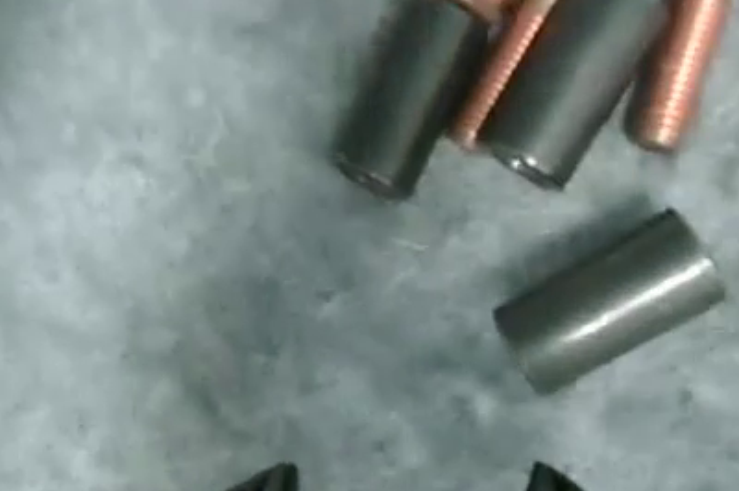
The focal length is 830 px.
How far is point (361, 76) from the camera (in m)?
0.171
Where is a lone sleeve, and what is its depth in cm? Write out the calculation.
Pixel: (608, 301)
Edges: (514, 357), (703, 249)
Apparent span = √((703 − 514)² + (357 − 249)²) = 218 px
True span ≈ 3.4 cm
Distance = focal length × true span / apparent span = 830 × 3.4 / 218 = 12.9 cm
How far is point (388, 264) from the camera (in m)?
0.163
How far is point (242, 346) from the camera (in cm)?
17.2
